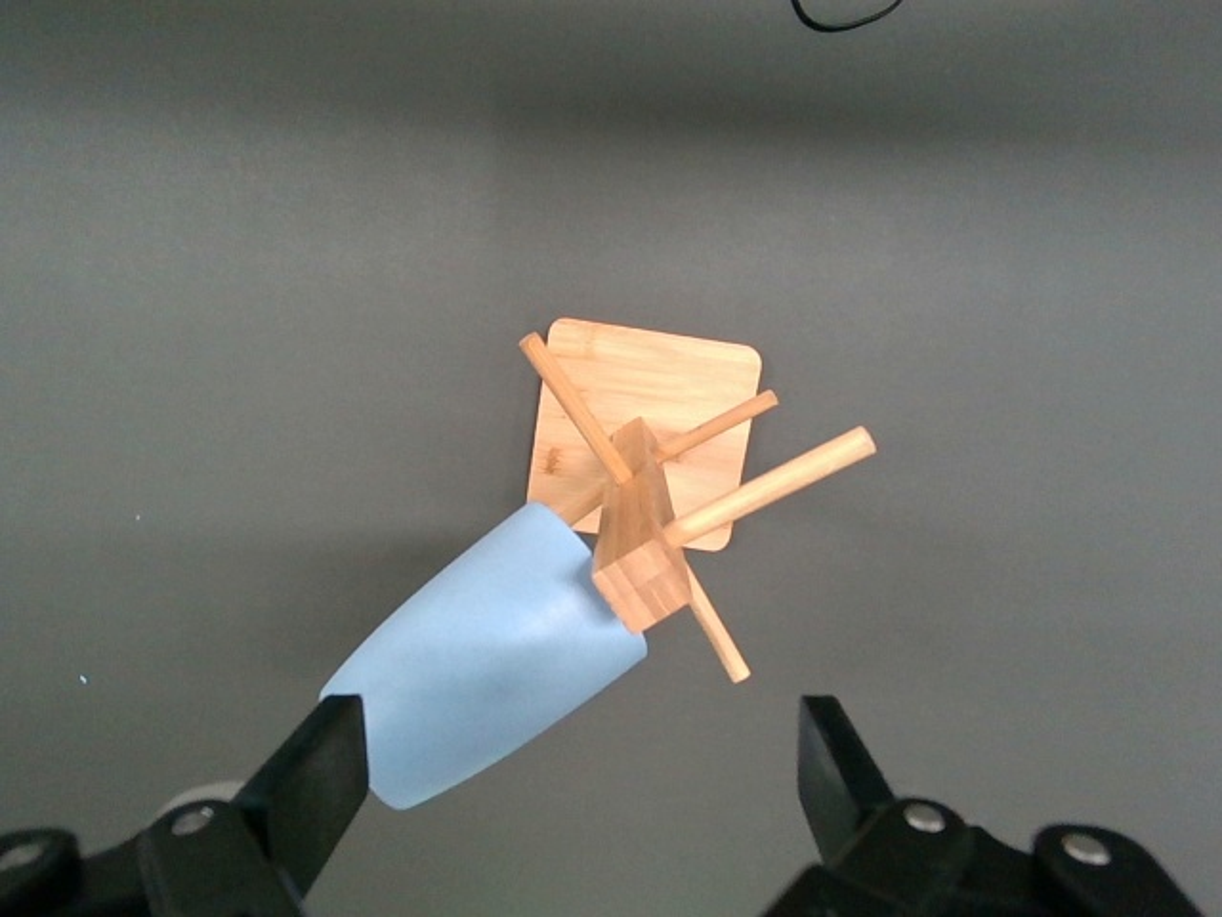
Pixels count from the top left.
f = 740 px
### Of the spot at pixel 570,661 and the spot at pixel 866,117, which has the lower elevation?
spot at pixel 866,117

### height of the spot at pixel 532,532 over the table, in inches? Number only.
12.2

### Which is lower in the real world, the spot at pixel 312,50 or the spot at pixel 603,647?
spot at pixel 312,50

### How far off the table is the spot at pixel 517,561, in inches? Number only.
12.6

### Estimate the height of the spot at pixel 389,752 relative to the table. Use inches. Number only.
13.6

